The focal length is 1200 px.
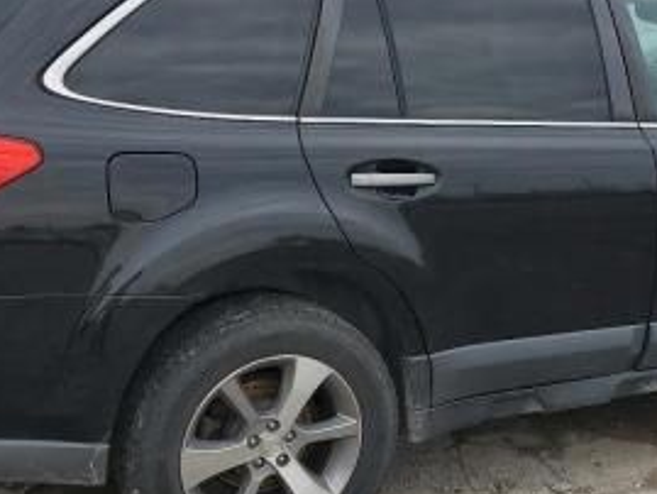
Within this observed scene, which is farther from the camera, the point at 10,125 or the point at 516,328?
the point at 516,328

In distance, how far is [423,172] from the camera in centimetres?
334

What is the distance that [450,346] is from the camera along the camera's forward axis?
349 centimetres

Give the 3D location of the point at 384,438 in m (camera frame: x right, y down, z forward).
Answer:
(0.16, 0.54, 3.40)

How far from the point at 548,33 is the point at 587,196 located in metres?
0.52

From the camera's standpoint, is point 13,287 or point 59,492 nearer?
point 13,287

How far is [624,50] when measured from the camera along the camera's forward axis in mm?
3734

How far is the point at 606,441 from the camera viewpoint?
4.27 metres

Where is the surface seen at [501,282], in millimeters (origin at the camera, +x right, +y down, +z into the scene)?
(509, 104, 3499)

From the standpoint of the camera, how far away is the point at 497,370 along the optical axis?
3575 mm

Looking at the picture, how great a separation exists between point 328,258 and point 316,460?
2.01ft

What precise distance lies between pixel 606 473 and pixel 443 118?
142 cm

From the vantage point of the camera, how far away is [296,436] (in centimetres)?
330

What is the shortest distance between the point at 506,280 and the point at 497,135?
0.42 m

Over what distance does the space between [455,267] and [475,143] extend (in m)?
0.36

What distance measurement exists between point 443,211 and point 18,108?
3.77 ft

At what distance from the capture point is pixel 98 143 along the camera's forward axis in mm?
3021

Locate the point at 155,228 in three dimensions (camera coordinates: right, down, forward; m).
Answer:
(-0.43, -0.05, 3.05)

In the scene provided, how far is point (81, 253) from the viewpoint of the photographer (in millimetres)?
3008

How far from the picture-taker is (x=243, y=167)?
3144mm
